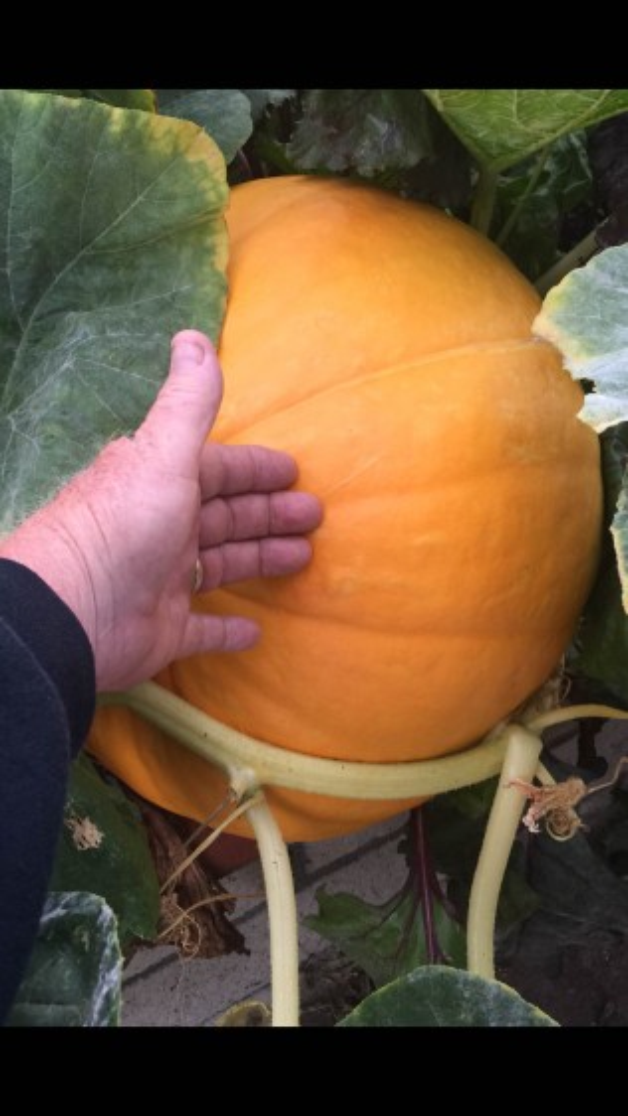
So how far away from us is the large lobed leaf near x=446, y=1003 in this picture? 1.005 m
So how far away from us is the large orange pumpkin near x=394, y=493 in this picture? 1.119 m
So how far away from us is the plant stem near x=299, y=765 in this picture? 1.158 m
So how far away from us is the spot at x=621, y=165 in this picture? 1.218 m
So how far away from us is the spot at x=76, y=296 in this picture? 1.158 m
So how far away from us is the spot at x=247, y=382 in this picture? 1.137 m
